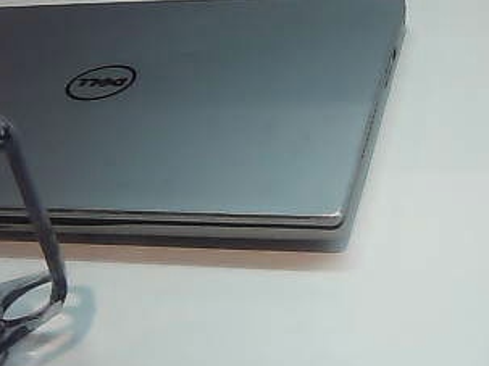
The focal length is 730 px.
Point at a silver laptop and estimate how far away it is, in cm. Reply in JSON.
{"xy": [210, 123], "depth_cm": 37.1}
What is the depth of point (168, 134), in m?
0.367
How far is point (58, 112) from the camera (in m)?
0.400
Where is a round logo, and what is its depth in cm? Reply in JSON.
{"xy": [102, 83], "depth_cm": 42.0}
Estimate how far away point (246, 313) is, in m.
0.289
